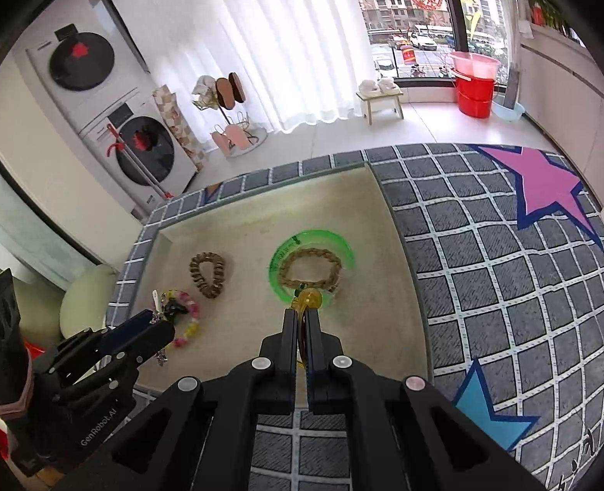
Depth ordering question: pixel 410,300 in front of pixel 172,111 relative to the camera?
yes
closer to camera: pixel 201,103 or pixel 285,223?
pixel 285,223
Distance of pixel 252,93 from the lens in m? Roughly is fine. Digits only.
1.42
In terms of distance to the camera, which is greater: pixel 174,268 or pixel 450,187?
pixel 174,268
